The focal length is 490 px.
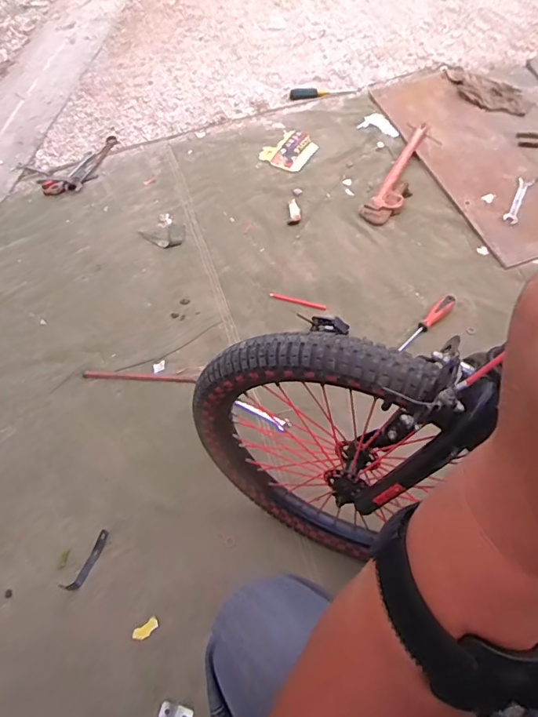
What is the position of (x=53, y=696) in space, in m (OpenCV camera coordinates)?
(-0.355, 0.558, 0.812)

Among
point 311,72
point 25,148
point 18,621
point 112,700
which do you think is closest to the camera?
point 112,700

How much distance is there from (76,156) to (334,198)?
29.69 inches

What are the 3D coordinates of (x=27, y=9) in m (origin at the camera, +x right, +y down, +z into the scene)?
(-0.876, -1.267, 1.791)

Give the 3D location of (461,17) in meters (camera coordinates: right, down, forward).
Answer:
(0.679, -1.201, 1.738)

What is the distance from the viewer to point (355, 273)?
3.886 feet

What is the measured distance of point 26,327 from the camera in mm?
1103

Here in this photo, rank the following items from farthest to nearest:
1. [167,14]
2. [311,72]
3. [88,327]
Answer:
[167,14] > [311,72] > [88,327]

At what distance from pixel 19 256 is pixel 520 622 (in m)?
1.31

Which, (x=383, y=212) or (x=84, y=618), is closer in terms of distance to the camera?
(x=84, y=618)

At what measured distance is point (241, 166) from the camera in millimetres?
1374

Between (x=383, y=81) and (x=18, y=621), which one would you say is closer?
(x=18, y=621)

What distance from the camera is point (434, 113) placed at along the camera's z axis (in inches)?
57.17

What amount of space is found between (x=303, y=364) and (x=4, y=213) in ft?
3.64

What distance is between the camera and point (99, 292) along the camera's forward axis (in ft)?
3.87

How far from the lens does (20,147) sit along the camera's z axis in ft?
4.70

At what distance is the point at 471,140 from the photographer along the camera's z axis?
1383mm

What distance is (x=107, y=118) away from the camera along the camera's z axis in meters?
1.51

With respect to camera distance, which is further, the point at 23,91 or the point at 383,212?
the point at 23,91

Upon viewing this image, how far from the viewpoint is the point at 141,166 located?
1.40m

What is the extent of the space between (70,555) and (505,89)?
1.69 m

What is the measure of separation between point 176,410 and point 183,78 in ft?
3.90

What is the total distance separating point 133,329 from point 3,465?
1.305ft
